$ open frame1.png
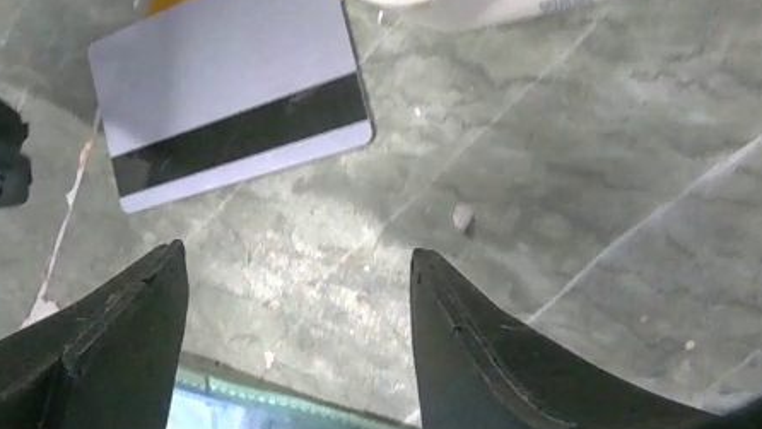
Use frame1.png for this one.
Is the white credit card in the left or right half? left
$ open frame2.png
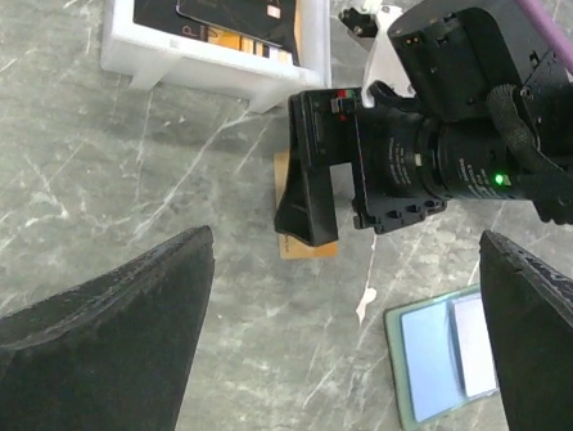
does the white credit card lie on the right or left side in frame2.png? right
